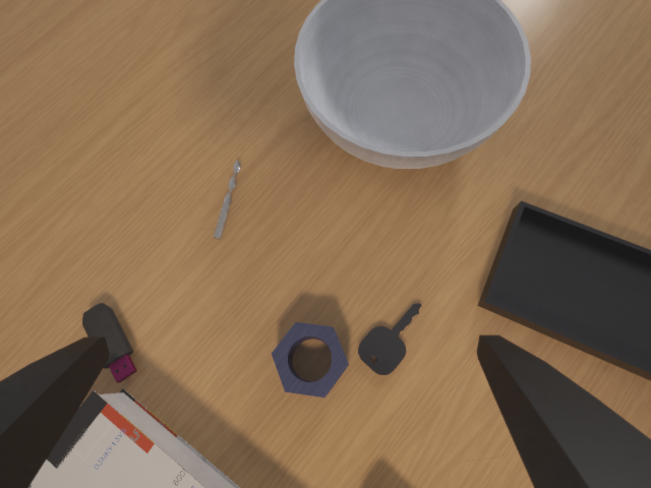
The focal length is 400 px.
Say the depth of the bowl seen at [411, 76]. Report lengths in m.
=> That's 0.300 m.
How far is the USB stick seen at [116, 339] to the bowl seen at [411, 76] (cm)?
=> ~27.0 cm
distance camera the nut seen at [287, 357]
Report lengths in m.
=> Approximately 0.228 m.
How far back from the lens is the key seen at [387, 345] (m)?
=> The camera is 0.243 m from the key seen at [387, 345].
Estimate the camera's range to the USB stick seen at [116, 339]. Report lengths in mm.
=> Estimated at 246 mm.
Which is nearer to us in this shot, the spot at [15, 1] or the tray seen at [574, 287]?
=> The tray seen at [574, 287], it seems.
